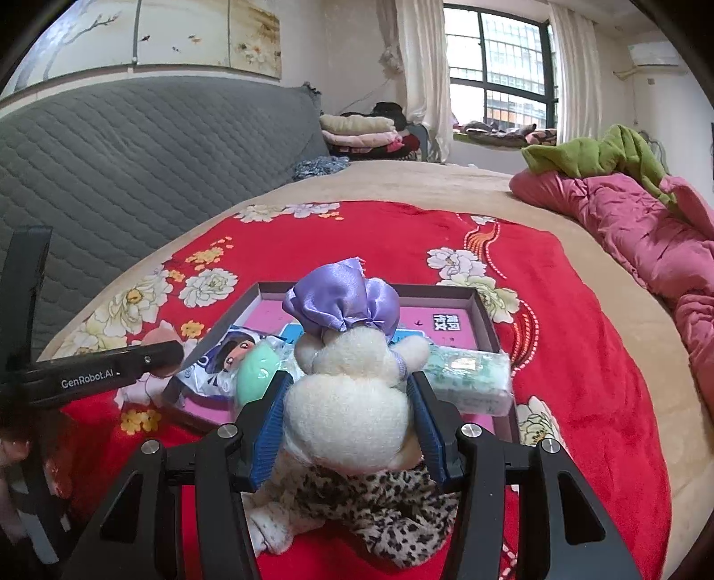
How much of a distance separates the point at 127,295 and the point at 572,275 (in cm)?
81.2

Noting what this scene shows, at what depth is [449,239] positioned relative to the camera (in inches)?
20.03

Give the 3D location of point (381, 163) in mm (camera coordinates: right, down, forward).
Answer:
(176, -851, 1490)

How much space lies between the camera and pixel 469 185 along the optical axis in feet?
3.302

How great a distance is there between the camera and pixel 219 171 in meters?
0.812

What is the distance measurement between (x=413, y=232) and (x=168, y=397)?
1.644 ft

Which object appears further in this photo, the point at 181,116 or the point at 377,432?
the point at 181,116

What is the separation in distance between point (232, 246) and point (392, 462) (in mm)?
554

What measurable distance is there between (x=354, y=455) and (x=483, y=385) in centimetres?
10.3

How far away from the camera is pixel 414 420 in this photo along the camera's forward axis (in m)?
0.100

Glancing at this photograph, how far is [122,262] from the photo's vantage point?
0.504m

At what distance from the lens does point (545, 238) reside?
1.624 feet

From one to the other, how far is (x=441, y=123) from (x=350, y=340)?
2695 millimetres

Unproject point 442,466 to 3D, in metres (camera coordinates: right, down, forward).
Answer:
(0.025, 0.045, 0.065)

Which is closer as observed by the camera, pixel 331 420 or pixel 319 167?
pixel 331 420

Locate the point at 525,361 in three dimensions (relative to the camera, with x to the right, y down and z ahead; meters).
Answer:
(0.189, 0.060, 0.255)

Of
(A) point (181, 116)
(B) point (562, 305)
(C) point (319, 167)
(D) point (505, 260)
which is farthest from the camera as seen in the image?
(C) point (319, 167)

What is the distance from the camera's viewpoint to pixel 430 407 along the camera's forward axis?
0.288 ft

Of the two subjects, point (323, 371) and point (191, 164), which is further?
point (191, 164)

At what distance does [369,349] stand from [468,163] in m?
2.901

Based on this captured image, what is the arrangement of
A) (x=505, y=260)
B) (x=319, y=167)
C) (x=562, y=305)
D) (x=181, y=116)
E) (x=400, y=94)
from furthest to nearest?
(x=400, y=94), (x=319, y=167), (x=181, y=116), (x=505, y=260), (x=562, y=305)

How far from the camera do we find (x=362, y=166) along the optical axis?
144.8 cm

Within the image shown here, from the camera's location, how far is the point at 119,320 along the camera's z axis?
33.2cm
